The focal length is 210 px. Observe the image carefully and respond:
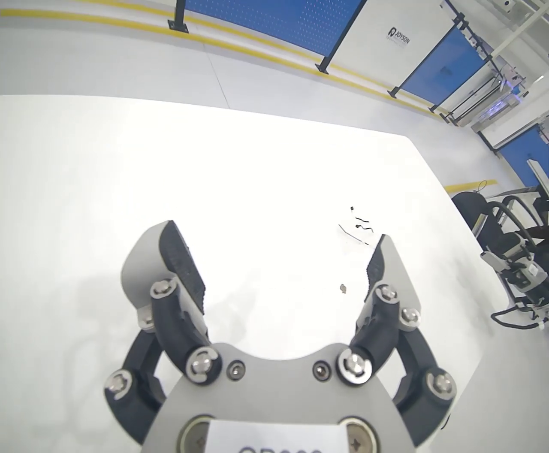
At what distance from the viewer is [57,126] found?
20.5cm

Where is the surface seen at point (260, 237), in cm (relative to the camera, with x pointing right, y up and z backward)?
(-2.4, -1.4, -27.3)

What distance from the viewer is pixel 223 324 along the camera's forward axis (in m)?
0.207

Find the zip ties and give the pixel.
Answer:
[357, 225]

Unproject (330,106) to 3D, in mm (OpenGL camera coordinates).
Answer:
(474, 1118, -1882)

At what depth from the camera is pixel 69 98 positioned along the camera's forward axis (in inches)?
8.93

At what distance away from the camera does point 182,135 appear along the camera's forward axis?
28.1 centimetres

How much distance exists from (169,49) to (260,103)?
2.031ft

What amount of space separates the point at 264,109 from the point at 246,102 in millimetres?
129

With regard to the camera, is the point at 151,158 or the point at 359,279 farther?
the point at 359,279

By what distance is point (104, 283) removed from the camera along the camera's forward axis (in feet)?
0.572

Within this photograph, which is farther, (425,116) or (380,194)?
(425,116)

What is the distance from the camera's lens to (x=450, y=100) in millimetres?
3469

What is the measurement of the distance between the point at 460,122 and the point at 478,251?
5.039 meters

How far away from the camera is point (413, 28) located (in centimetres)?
210.8

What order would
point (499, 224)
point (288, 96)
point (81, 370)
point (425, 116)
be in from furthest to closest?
point (425, 116), point (288, 96), point (499, 224), point (81, 370)

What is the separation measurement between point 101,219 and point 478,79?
526.6cm

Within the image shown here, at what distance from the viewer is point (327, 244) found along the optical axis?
0.322 m
